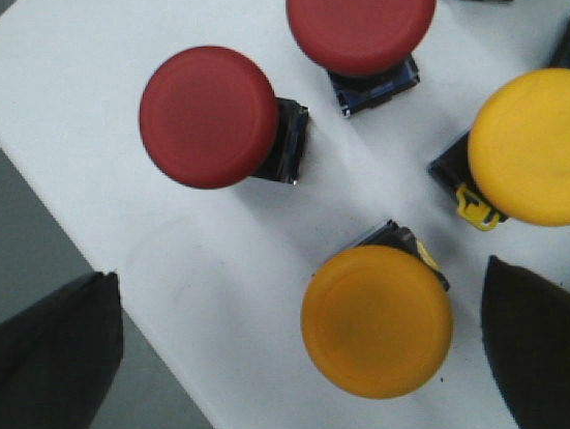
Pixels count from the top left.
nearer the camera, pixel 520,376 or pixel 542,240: pixel 520,376
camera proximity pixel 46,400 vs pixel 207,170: pixel 46,400
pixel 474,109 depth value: 191 mm
